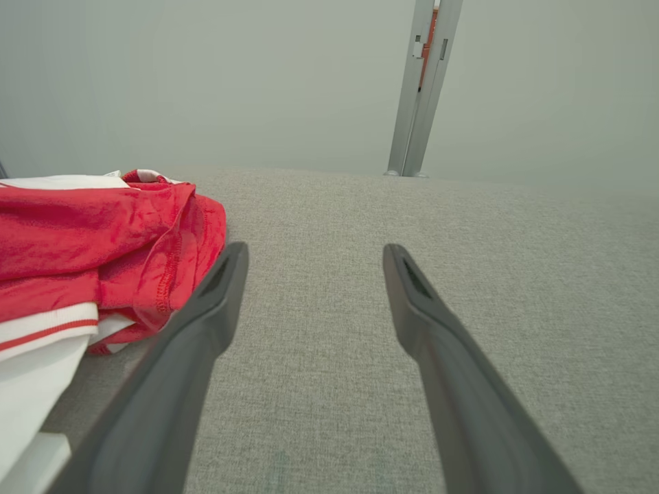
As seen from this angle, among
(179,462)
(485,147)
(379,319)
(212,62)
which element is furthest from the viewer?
(485,147)

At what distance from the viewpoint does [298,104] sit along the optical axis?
0.67m

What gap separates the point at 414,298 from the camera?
0.277 ft

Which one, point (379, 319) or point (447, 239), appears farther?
point (447, 239)

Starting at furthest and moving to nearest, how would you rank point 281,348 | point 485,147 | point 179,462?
point 485,147, point 281,348, point 179,462

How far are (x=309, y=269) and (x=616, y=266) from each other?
0.868 ft

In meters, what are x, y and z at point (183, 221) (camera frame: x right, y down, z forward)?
(-0.107, -0.019, 0.237)

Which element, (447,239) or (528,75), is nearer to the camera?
(447,239)

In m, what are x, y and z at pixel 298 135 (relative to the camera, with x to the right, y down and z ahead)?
(-0.065, -0.242, 0.708)

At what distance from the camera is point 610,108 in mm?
654

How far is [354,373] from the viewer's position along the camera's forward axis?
0.20 m

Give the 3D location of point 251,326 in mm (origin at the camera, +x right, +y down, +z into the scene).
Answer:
(-52, 53, 222)

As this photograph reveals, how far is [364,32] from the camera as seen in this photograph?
1.937 ft

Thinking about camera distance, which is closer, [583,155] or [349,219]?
[349,219]

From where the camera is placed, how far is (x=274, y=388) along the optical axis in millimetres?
191

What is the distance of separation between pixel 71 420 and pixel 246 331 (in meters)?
0.10

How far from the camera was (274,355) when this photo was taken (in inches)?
8.13

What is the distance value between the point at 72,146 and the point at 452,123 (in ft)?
2.82

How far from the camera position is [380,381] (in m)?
0.20

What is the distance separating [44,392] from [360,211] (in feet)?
0.91

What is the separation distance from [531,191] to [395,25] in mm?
384

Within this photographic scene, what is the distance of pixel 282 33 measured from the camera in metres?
0.59

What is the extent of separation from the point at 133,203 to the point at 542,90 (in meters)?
0.74
